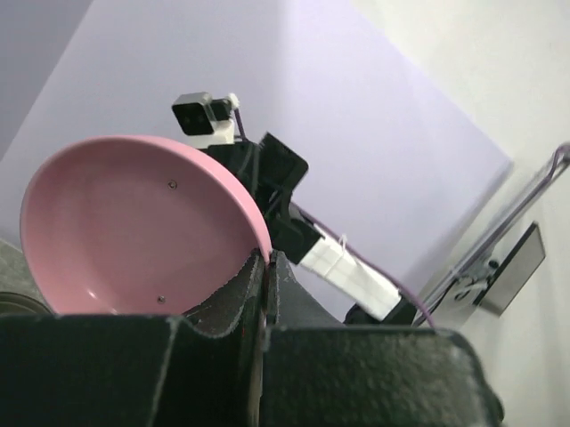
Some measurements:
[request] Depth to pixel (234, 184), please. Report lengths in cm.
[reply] 13.6
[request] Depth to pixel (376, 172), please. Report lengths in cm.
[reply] 84.2
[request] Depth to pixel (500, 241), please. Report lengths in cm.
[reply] 84.7
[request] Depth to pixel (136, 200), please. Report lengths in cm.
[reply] 15.4
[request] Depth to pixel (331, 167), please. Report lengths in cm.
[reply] 83.2
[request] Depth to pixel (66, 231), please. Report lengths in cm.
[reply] 15.7
